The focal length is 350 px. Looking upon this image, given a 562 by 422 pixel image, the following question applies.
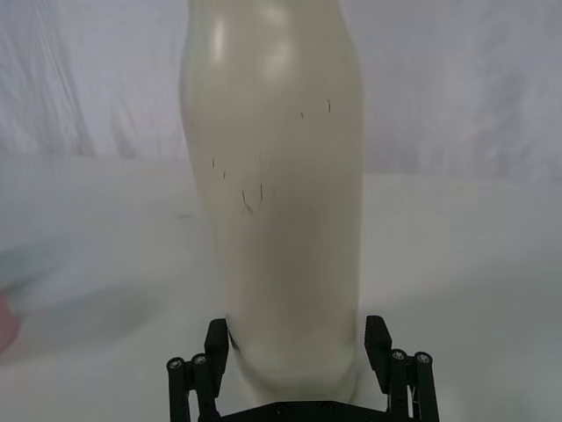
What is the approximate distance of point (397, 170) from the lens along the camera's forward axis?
517 mm

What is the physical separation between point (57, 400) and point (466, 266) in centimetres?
30.1

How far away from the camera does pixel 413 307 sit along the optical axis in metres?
0.247

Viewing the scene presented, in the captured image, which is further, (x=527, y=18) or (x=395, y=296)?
(x=527, y=18)

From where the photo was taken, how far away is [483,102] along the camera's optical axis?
0.441 meters

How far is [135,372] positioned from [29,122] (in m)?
0.764

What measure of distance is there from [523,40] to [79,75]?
0.707 m

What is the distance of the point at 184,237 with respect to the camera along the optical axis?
1.180ft

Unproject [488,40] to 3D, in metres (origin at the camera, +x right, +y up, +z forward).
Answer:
(0.245, 0.211, 0.410)

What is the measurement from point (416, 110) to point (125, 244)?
0.404 m

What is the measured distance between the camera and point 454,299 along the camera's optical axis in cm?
24.9

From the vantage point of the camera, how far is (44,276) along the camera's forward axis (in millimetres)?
317

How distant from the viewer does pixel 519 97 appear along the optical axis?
0.426m

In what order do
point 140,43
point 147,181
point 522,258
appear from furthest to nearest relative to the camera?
point 140,43 > point 147,181 > point 522,258

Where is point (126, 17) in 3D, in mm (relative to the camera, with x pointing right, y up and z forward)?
(-257, 325, 558)

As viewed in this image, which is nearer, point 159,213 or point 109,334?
point 109,334

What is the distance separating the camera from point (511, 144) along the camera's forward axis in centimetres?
45.3

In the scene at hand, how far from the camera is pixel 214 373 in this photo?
0.146m

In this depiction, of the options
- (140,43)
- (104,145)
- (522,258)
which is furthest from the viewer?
(104,145)

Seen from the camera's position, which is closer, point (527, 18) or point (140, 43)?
point (527, 18)

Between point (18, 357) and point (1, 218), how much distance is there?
299 millimetres

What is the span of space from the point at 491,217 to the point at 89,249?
1.353 ft

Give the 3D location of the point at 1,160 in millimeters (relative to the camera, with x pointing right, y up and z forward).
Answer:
(-572, 114, 694)
